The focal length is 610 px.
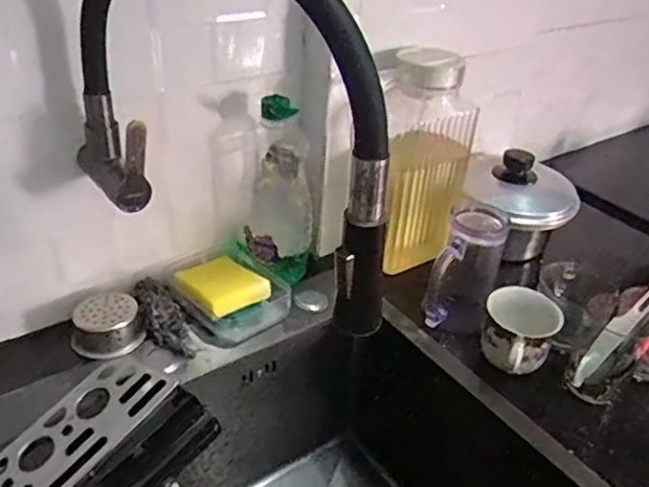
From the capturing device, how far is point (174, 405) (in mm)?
500

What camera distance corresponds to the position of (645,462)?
54.0cm

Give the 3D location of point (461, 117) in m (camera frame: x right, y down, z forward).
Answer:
(0.155, -0.142, 0.684)

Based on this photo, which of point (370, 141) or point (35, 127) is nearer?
point (370, 141)

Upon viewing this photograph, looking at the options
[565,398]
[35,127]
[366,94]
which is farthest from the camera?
[565,398]

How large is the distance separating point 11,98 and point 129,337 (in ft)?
0.820

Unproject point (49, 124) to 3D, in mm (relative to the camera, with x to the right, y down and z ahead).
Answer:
(-247, -107, 544)

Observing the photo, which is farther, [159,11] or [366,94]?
[159,11]

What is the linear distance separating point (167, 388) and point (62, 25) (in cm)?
32.0

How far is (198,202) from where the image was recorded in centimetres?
68.3

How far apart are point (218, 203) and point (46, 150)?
0.649 ft

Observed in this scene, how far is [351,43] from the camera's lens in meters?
0.337

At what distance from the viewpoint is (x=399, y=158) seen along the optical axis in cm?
67.8

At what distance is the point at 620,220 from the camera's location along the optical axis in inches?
36.08

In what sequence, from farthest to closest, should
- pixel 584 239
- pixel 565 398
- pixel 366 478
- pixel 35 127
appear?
pixel 584 239
pixel 366 478
pixel 565 398
pixel 35 127

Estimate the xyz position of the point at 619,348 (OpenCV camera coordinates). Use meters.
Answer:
(0.282, 0.100, 0.579)

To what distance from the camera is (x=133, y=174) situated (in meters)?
0.520

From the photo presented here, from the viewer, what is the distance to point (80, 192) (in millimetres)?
595

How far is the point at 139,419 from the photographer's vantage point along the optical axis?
488 millimetres

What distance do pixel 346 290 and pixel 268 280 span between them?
26.9cm

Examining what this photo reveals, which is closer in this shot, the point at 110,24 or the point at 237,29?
the point at 110,24

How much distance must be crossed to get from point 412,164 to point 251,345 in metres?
0.266

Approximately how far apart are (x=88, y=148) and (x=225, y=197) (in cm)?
18.5
